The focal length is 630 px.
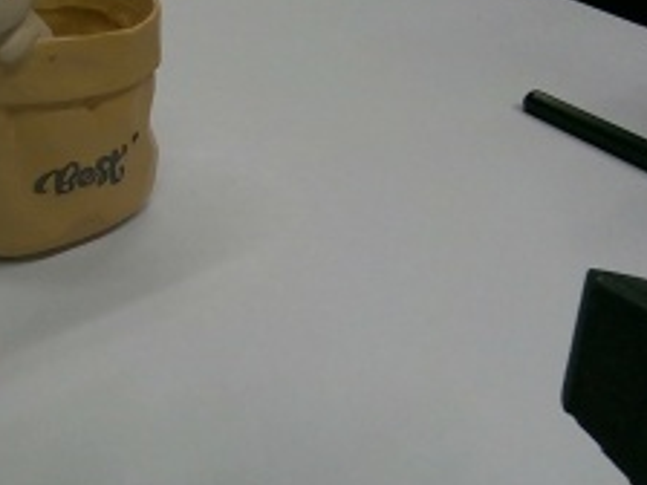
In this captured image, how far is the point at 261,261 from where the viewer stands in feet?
0.76

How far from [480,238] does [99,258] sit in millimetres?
154

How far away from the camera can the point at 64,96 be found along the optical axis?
0.17m

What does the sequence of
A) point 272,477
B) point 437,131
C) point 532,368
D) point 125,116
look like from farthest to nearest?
1. point 437,131
2. point 532,368
3. point 125,116
4. point 272,477

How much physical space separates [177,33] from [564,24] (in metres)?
0.30

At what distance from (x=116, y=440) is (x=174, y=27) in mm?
286

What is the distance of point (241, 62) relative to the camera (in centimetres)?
35.7

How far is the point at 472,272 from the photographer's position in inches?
9.98

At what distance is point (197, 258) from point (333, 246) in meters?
0.05

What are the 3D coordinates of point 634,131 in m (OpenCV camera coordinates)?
(0.168, -0.061, 0.383)

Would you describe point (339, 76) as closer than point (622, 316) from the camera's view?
No

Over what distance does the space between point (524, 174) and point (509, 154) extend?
1.7 cm

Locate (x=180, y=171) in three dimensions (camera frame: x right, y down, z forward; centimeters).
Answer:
(-6.1, -3.0, 26.2)

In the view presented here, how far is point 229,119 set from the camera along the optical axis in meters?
0.30

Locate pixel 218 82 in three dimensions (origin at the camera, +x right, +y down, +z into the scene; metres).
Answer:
(-0.057, -0.086, 0.332)

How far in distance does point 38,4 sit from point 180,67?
0.12 meters

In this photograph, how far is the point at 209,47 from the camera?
14.33 inches

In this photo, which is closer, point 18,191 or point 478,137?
point 18,191

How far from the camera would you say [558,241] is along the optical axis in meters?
0.28

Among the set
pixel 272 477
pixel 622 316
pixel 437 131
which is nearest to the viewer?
pixel 622 316

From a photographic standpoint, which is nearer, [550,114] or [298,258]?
[298,258]

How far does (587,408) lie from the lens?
0.313 ft

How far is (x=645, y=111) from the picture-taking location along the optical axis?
40.8 centimetres
